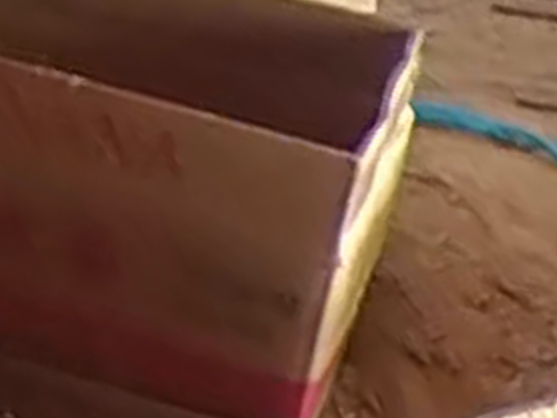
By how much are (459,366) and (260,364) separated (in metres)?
0.327

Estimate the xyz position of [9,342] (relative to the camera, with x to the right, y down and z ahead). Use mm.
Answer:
(-193, 96, 983)

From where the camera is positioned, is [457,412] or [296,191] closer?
[296,191]

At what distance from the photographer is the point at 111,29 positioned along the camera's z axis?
47.20 inches

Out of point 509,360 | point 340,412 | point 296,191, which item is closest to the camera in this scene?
point 296,191

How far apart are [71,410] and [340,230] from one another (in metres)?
0.247

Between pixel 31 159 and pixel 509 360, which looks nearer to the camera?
pixel 31 159

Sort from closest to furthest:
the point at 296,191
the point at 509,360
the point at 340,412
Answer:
the point at 296,191 < the point at 340,412 < the point at 509,360

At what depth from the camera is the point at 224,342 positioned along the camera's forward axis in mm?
968

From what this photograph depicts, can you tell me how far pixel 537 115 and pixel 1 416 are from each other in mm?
1036

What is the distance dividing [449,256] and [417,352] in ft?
0.688

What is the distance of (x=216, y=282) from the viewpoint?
95.0 cm

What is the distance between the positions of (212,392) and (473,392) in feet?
1.034

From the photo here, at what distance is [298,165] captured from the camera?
2.902ft

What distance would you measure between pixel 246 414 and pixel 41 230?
0.196 metres

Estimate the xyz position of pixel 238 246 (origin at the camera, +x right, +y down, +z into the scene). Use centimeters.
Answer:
(-2.7, 2.5, 92.7)

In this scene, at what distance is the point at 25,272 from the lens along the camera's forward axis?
0.968 meters

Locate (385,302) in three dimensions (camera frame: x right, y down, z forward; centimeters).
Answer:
(9.9, 8.7, 127.7)

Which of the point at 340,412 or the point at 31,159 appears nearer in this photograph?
the point at 31,159

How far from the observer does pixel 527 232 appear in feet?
4.972

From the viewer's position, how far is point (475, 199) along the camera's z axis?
1.531 metres

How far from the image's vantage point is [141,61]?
1.224 metres

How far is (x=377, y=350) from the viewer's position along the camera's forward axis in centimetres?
120.7
